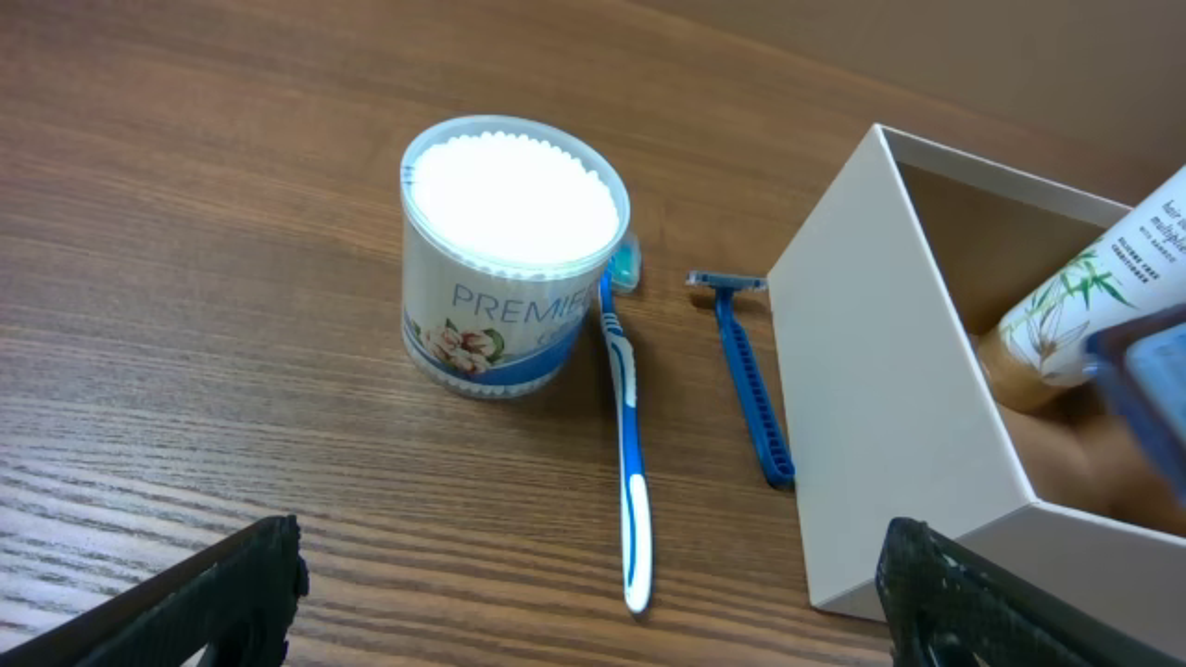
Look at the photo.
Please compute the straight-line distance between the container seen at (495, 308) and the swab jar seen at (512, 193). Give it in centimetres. 4.1
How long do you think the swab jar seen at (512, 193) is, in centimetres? 10.8
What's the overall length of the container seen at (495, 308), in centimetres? 10.8
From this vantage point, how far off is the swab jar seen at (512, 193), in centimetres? 20.9
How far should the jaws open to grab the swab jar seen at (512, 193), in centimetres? 7.1
